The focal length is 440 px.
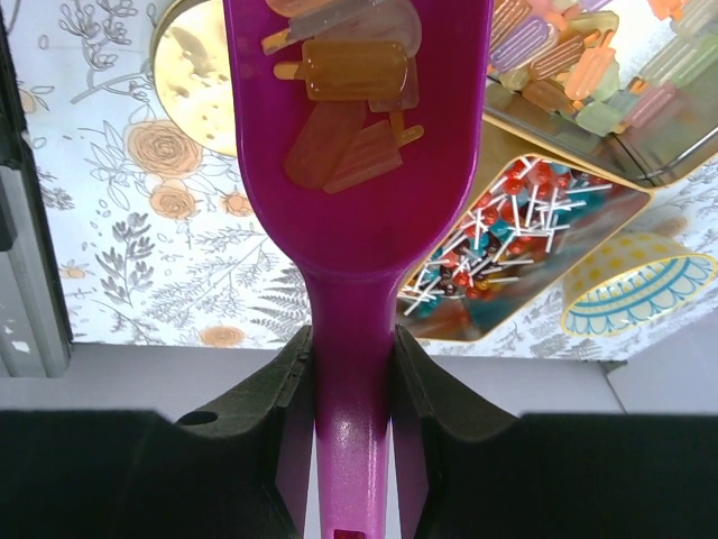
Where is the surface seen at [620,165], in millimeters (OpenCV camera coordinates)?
(151, -63, 252)

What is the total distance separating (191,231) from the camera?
297 mm

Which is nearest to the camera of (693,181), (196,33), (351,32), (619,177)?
(351,32)

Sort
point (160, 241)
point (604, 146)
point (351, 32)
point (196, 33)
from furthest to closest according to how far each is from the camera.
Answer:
point (160, 241), point (604, 146), point (196, 33), point (351, 32)

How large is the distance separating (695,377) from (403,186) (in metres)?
0.689

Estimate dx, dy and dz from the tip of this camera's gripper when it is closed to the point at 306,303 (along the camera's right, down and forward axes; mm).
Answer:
(-45, 7, 242)

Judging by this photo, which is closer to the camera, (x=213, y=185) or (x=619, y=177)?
(x=619, y=177)

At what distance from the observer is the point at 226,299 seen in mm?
367

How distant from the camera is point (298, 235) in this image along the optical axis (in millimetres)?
103

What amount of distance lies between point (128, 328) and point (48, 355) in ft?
0.283

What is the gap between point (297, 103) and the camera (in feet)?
0.320

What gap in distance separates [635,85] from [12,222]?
1.237 ft

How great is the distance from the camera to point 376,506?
0.129 metres

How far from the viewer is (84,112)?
0.711 ft

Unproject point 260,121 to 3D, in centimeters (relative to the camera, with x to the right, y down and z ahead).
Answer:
(-2.2, -3.4, 9.8)

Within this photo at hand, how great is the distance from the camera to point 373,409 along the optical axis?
11.8 centimetres

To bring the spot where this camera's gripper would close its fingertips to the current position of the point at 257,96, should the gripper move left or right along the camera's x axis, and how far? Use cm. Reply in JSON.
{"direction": "left", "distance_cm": 2.1}

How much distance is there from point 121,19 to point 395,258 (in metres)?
0.173

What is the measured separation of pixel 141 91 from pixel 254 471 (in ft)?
0.711

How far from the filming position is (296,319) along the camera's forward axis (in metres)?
0.410

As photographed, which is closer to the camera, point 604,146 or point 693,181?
point 604,146

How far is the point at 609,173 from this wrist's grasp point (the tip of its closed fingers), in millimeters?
170

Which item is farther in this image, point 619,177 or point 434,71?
point 619,177

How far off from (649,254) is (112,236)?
0.378 metres

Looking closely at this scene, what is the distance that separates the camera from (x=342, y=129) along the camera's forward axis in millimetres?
99

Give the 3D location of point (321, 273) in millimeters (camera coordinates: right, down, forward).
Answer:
(-9, 0, 104)

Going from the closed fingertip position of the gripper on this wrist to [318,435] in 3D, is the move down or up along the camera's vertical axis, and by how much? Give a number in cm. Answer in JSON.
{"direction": "down", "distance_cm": 2.6}
